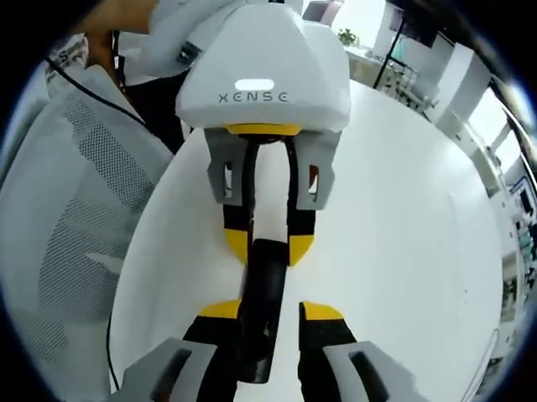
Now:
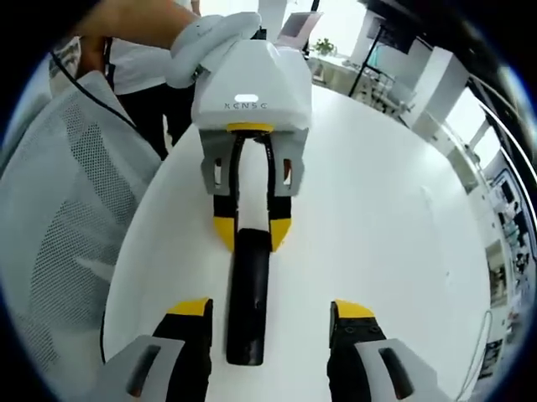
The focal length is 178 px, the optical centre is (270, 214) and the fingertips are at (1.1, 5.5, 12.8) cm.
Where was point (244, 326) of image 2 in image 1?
[253, 344]
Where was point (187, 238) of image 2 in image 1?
[196, 247]
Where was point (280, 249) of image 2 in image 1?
[299, 264]
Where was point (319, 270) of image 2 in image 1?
[338, 287]
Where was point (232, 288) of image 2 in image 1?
[243, 303]
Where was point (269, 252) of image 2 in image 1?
[286, 266]
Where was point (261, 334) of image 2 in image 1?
[270, 354]
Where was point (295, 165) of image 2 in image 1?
[323, 173]
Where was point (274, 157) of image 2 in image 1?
[298, 162]
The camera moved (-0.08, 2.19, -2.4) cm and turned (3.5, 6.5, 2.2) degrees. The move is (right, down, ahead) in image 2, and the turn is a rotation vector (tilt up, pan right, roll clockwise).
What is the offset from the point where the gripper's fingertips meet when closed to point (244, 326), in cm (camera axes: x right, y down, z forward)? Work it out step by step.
Same point in image 1: (253, 344)
Lens distortion: too large to triangulate
Estimated depth ~ 15.0 cm
Right of the camera ~ -2.6 cm
Down from the camera ~ 11.1 cm
Offset = (right, down, depth) - fingertips = (-2.6, 11.1, 15.0) - (1.1, 5.5, 12.8) = (-3.7, 5.6, 2.2) cm
Between the fingers? no
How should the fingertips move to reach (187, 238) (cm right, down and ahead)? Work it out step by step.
Same point in image 1: (196, 247)
Lens distortion: small
Corrected for the turn = (196, 247) rotated by (-3.5, -6.5, -2.2) degrees = (171, 264)
Disparity in y = 264 - 238 = 26 px
Pixels from centre = 264 - 214 = 50 px
Depth = (focal length * move down - pixels from centre * move ahead) / disparity = (178 * 2.19 - 50 * (-2.4)) / 26 = (389.82 - (-120)) / 26 = 509.82 / 26 = 19.6 cm
Right of the camera ~ -10.0 cm
Down from the camera ~ 2.9 cm
Offset = (right, down, depth) - fingertips = (-10.0, 2.9, 19.6) - (1.1, 5.5, 12.8) = (-11.1, -2.6, 6.8) cm
Between the fingers? no
